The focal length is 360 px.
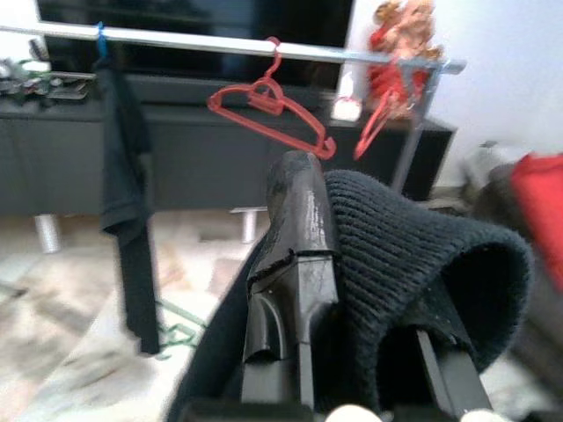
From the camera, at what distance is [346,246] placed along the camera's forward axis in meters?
0.068

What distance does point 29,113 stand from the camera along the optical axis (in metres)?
1.004

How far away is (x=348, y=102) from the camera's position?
1343 mm

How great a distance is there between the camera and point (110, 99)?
0.643 meters

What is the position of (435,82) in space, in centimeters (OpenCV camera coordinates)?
(34.4, -28.4, 81.0)

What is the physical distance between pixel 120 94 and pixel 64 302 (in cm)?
79.0

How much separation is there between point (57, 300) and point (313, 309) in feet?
4.286

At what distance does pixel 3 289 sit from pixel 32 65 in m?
0.768

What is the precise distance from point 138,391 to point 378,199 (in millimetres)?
1045

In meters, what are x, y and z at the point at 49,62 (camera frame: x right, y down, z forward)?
(-0.786, -0.487, 1.199)

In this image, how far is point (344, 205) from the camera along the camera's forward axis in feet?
0.238

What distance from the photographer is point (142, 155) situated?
716 millimetres

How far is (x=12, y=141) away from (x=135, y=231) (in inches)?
24.10

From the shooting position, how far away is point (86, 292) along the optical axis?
1171mm

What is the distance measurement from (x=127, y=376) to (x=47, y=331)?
0.973 ft

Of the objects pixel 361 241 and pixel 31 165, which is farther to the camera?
pixel 31 165

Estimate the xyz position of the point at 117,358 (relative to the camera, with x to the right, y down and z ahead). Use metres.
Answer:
(-0.459, 0.418, 0.987)

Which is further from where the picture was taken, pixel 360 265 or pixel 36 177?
pixel 36 177

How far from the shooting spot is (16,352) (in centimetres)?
96.1

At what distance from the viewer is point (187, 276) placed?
1305mm

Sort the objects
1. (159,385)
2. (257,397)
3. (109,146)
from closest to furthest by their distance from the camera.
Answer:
(257,397), (109,146), (159,385)

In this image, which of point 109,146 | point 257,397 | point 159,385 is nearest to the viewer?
point 257,397
